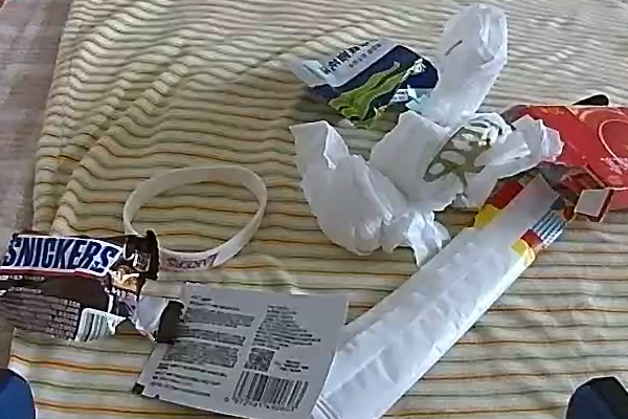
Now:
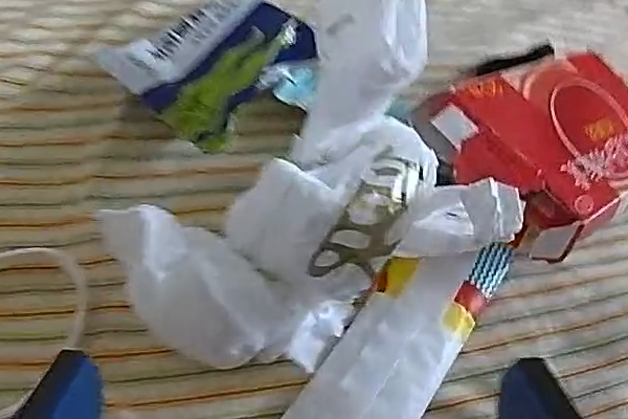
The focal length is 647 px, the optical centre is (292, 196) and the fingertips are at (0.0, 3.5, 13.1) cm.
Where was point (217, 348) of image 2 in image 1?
[358, 227]
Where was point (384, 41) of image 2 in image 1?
[479, 40]
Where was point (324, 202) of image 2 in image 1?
[438, 133]
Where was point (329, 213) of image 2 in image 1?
[440, 139]
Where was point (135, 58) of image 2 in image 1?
[309, 67]
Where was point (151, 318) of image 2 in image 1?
[317, 203]
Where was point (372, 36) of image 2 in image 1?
[471, 41]
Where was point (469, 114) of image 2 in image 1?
[537, 120]
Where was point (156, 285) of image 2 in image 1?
[327, 174]
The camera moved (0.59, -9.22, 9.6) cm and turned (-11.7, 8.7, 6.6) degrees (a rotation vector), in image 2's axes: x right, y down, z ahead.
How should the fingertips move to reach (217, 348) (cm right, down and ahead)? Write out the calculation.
In image 1: (358, 227)
Lens distortion: small
Corrected for the turn = (358, 227) rotated by (11.7, -8.7, -6.6) degrees = (255, 92)
Parallax in y = 92 − 348 = -256 px
Pixels from centre = 92 − 196 = -104 px
Depth = (focal length × move down − pixels from centre × move ahead) ÷ parallax = (647 × (-9.22) − (-104) × 9.6) ÷ (-256) = (-5965.34 − (-998.4)) ÷ (-256) = -4966.94 ÷ (-256) = 19.4 cm
Right of the camera ≈ -2.3 cm
Down from the camera ≈ 4.7 cm
Offset = (right, down, depth) − fingertips = (-2.3, 4.7, 19.4) − (0.0, 3.5, 13.1) = (-2.3, 1.2, 6.3) cm
Between the fingers? no
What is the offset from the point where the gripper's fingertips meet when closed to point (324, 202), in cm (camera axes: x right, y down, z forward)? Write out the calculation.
In image 1: (438, 133)
Lens distortion: small
Corrected for the turn = (438, 133) rotated by (11.7, -8.7, -6.6) degrees = (325, -13)
Parallax in y = -13 − 202 = -215 px
Pixels from centre = -13 − 196 = -209 px
Depth = (focal length × move down − pixels from centre × move ahead) ÷ parallax = (647 × (-9.22) − (-209) × 9.6) ÷ (-215) = (-5965.34 − (-2006.4)) ÷ (-215) = -3958.94 ÷ (-215) = 18.4 cm
Right of the camera = (x − centre x) × depth ÷ focal length = (324 − 292) × 18.4 ÷ 647 = 0.9 cm
Down from the camera = (y − centre y) × depth ÷ focal length = (202 − 196) × 18.4 ÷ 647 = 0.2 cm
Offset = (right, down, depth) − fingertips = (0.9, 0.2, 18.4) − (0.0, 3.5, 13.1) = (0.9, -3.3, 5.3) cm
Between the fingers? no
